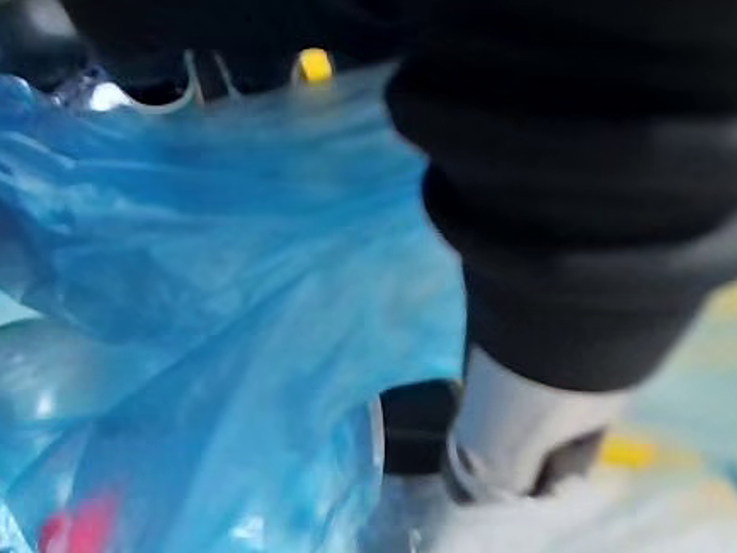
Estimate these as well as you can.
The spot at (508, 317) lies at roughly 3.2 inches from the camera.
Between the spot at (605, 416) and the spot at (657, 148), the more distant from the lens is the spot at (605, 416).
Of the spot at (411, 34) and the spot at (433, 494), nearest the camera position is the spot at (411, 34).
Looking at the spot at (480, 489) and the spot at (599, 247), the camera sits closer to the spot at (599, 247).
A straight line from the spot at (657, 148) to the spot at (433, 494) would be 5.8 inches long.
